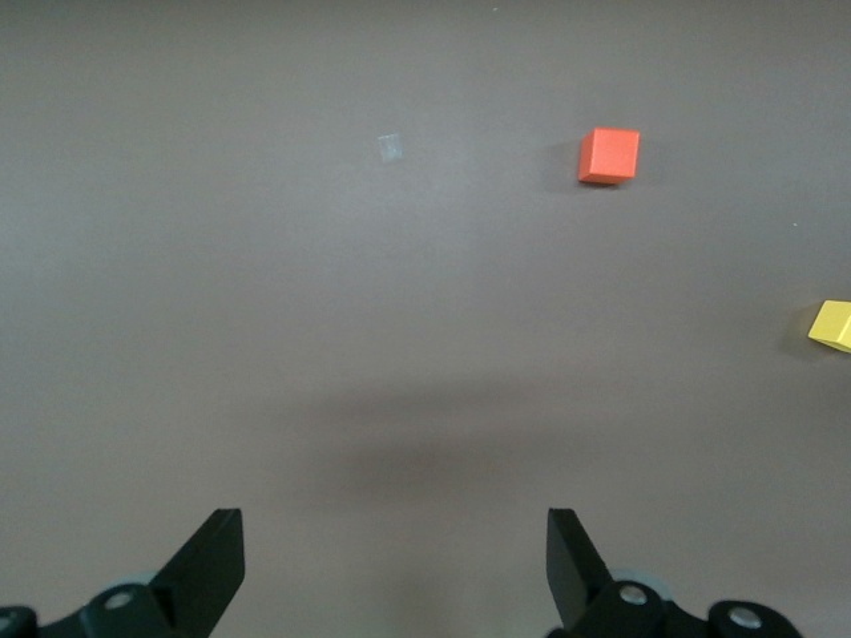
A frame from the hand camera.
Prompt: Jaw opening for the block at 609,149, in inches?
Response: 2.3 in

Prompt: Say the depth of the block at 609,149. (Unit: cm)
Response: 55.0 cm

